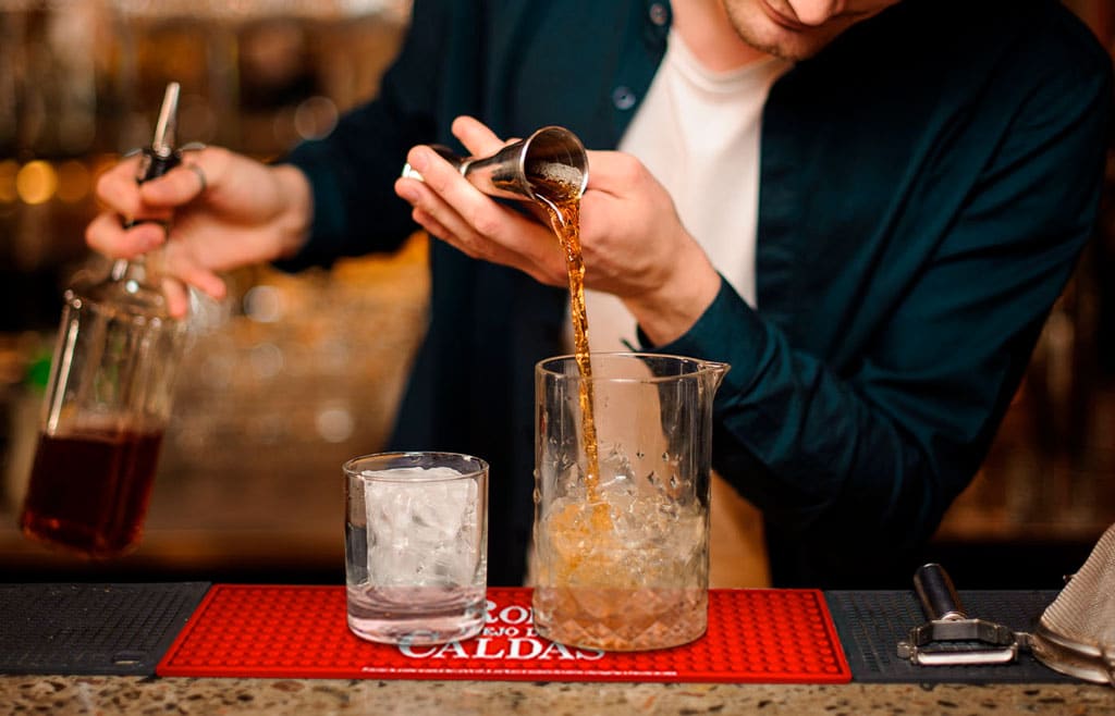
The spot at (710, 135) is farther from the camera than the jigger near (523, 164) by 38.9 cm.
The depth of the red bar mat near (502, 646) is 109.0 cm.
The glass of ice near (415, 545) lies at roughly 106.7 cm from the camera.
